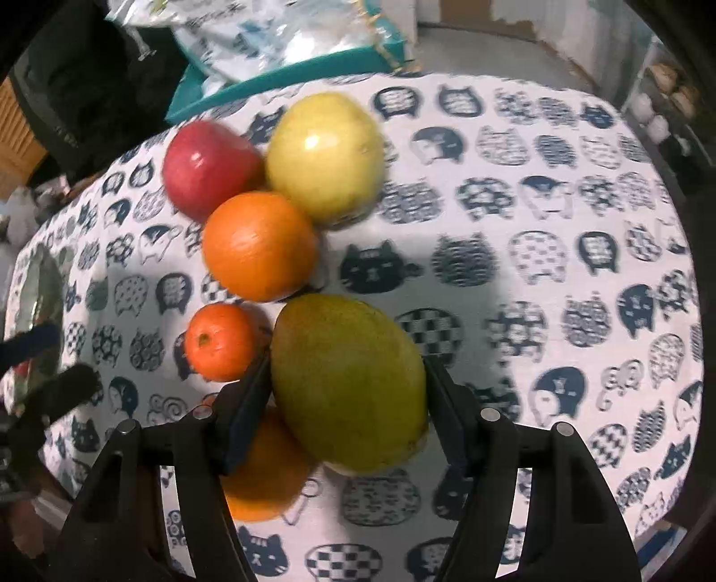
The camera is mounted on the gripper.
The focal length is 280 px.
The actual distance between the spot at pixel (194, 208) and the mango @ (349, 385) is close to 12.9 centimeters.
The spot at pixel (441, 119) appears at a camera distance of 17.2 centimeters.
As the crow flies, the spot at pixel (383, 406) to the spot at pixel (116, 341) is 22.5 centimeters.
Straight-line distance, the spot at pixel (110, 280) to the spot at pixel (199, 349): 15.9 centimeters.
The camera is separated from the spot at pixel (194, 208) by 13.9 centimeters.
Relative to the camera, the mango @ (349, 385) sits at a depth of 8.7 centimeters.
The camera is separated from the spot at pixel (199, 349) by 12.5 centimeters.
